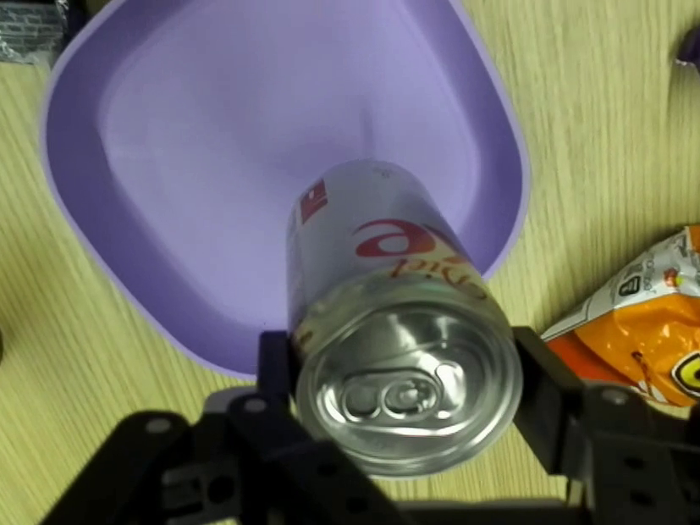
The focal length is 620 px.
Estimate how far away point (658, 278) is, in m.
0.26
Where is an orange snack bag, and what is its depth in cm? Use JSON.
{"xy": [697, 328], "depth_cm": 25.9}
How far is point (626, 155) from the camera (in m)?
0.28
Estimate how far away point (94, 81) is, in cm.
26.6
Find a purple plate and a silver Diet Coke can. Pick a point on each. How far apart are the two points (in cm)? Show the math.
Purple plate: pixel (219, 96), depth ~ 27.3 cm
Silver Diet Coke can: pixel (410, 369), depth ~ 14.3 cm
Offset in the image plane ~ 12.0 cm
Depth offset = 27.3 - 14.3 = 13.0 cm
Straight-line distance = sqrt(offset in the image plane**2 + depth offset**2) = sqrt(12.0**2 + 13.0**2) = 17.7 cm
